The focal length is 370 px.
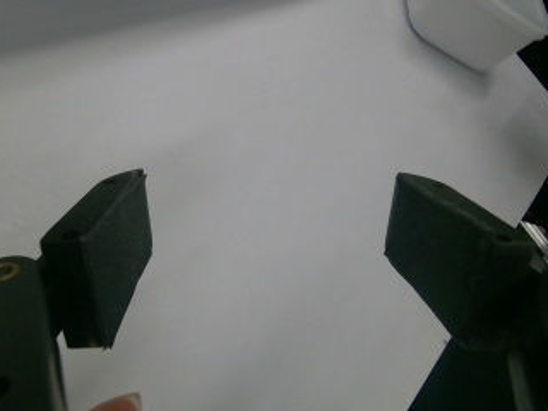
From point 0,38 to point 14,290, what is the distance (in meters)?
0.170

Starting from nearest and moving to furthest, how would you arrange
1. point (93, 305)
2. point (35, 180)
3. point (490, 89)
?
1. point (93, 305)
2. point (35, 180)
3. point (490, 89)

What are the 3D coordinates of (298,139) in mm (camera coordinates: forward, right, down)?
(248, 16, -44)

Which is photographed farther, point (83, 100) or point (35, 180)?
point (83, 100)

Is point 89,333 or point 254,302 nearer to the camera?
point 89,333

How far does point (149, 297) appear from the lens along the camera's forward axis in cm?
16.3

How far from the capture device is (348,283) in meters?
0.224

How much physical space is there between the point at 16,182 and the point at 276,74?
0.176 m

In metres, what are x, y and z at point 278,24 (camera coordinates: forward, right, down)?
(0.280, 0.003, -0.136)

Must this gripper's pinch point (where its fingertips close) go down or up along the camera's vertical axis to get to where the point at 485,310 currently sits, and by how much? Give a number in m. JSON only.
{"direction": "down", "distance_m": 0.027}

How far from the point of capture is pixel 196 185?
196mm

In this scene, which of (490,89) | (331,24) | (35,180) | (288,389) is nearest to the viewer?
(35,180)

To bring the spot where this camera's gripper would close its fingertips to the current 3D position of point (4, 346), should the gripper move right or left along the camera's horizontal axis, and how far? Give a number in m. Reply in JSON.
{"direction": "left", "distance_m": 0.035}

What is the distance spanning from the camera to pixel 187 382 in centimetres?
15.8

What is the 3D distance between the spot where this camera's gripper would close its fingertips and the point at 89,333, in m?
0.057

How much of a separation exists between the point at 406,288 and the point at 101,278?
215mm

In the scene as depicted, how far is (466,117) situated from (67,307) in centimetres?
39.0

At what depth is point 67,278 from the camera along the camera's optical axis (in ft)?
0.224

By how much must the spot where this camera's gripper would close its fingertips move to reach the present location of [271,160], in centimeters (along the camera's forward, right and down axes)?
(12.2, 0.2, -2.3)

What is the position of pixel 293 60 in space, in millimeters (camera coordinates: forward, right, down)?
(275, 14, -106)

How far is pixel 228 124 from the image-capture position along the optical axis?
22.3 centimetres

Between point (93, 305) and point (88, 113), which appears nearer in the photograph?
point (93, 305)

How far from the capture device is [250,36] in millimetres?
261

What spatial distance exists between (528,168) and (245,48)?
0.315 meters

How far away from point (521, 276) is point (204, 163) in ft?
0.519

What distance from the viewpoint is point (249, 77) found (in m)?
0.246

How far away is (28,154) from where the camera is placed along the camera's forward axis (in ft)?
0.519
